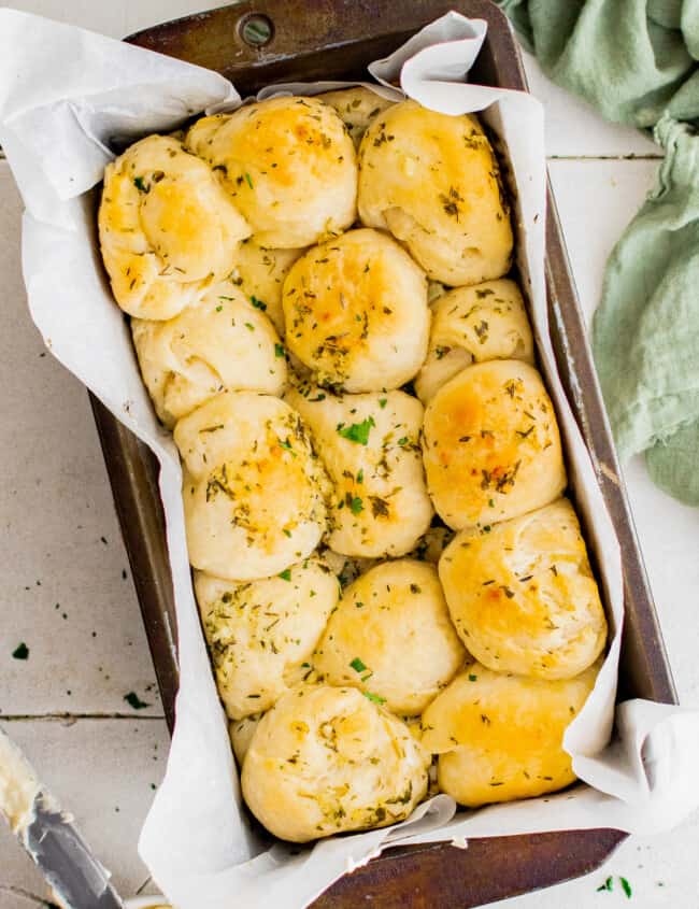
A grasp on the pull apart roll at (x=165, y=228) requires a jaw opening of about 4 centimeters.
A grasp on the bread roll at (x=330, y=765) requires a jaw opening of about 5 centimeters.
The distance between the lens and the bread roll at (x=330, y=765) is 46 centimeters.
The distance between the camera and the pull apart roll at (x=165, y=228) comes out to 47 centimeters.
